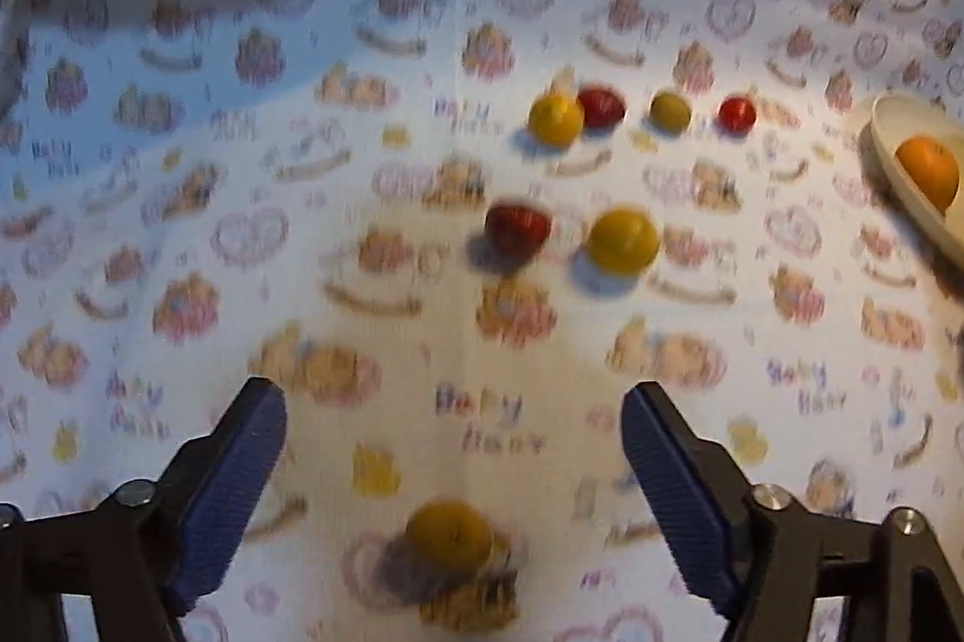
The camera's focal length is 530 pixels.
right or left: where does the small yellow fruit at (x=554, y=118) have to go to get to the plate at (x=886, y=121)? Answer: right
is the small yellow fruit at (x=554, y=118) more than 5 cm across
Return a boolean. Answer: false
